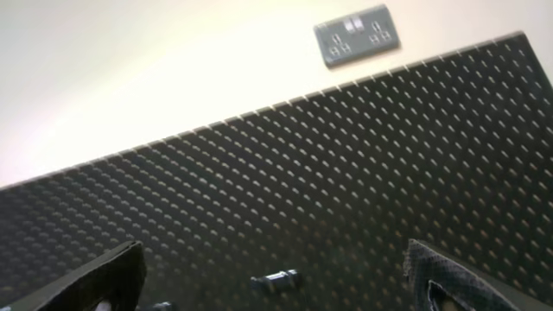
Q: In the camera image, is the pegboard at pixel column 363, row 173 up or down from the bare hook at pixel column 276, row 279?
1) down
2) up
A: 2
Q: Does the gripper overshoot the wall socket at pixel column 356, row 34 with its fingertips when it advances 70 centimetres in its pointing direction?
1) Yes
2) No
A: 1
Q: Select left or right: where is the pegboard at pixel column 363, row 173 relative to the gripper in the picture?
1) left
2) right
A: 2
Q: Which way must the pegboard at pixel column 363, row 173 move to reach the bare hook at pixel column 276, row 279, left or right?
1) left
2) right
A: 1
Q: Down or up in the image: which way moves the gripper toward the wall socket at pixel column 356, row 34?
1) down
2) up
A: 2
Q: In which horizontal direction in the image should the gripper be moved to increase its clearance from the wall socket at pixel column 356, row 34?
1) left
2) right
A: 1
